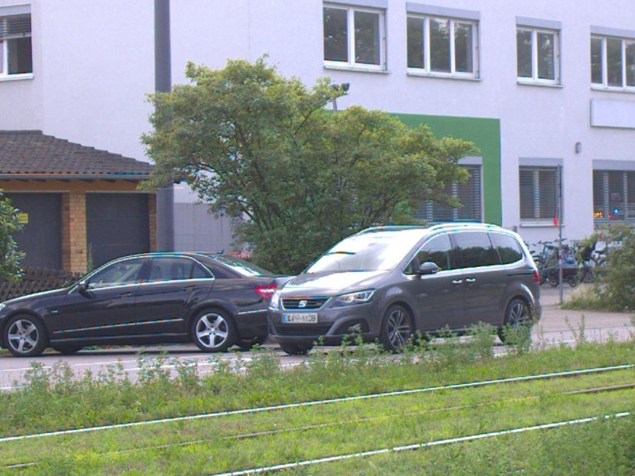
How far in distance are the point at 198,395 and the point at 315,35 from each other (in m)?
35.3

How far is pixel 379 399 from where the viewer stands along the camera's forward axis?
20.3 metres

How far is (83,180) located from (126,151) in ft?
11.1

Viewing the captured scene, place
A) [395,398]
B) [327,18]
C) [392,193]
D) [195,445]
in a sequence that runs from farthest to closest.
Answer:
[327,18]
[392,193]
[395,398]
[195,445]

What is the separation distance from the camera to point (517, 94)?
61967 mm

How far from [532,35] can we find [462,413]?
4487cm

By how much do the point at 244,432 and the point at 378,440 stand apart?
1.25 m

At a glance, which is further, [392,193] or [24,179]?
[24,179]

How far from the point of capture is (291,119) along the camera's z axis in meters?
37.7

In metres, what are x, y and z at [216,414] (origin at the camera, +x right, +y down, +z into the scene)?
(-0.83, 1.44, 19.14)

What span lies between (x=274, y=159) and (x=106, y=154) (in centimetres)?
1304

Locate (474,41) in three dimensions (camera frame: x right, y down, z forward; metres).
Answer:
(4.07, -5.06, 60.56)

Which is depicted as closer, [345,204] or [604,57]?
[345,204]

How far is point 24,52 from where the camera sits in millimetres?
57675

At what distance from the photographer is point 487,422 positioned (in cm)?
1803

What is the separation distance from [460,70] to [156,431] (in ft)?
141

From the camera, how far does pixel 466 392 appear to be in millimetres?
21231

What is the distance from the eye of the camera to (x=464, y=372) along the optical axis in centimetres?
2267

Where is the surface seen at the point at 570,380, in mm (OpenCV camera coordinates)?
(2489, 1391, 22935)

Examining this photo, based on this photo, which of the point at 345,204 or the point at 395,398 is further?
the point at 345,204

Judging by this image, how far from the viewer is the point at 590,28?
65179mm

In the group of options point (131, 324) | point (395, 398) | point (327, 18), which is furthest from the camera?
point (327, 18)

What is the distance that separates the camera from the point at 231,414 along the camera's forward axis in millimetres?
19146
